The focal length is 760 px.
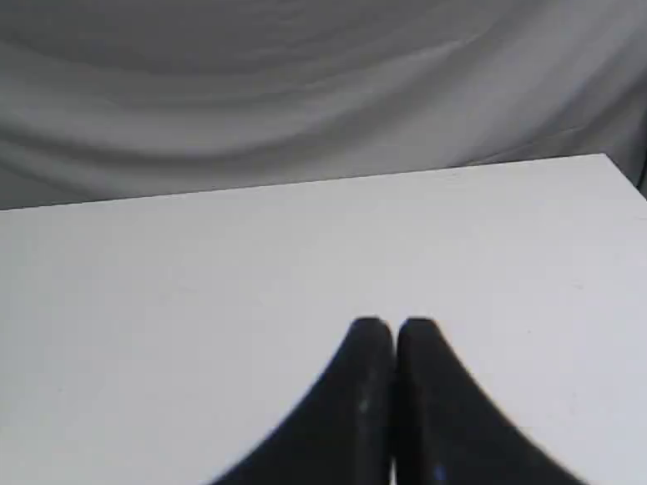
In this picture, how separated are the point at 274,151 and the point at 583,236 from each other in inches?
29.58

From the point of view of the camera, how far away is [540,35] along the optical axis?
1.172 metres

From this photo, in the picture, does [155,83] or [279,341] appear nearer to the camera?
[279,341]

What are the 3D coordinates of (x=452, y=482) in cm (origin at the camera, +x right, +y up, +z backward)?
(1.2, -2.2, -7.1)

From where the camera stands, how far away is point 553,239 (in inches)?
23.36

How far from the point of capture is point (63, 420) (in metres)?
0.471

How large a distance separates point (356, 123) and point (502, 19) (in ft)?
0.949

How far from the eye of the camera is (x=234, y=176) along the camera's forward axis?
128.6cm

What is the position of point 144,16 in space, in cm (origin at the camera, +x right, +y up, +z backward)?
(-26.3, 33.3, -113.0)

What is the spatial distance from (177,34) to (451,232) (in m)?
0.693

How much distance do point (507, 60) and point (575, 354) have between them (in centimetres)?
82.1

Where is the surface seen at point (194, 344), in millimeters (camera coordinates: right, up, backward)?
(-85, -67, -520)

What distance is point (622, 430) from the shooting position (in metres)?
0.413

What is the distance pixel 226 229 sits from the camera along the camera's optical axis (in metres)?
0.657

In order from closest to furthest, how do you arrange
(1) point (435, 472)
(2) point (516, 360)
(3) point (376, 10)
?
(1) point (435, 472) → (2) point (516, 360) → (3) point (376, 10)

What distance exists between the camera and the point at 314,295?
1.821 feet

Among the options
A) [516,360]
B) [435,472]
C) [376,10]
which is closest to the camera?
[435,472]

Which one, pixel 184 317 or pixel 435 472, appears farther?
pixel 184 317

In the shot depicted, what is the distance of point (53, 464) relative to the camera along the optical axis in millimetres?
441

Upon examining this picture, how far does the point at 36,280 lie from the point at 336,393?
0.572 metres

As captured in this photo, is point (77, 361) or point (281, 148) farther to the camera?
point (281, 148)

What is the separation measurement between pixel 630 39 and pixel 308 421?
4.090 ft

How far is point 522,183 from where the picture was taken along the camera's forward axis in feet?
2.252
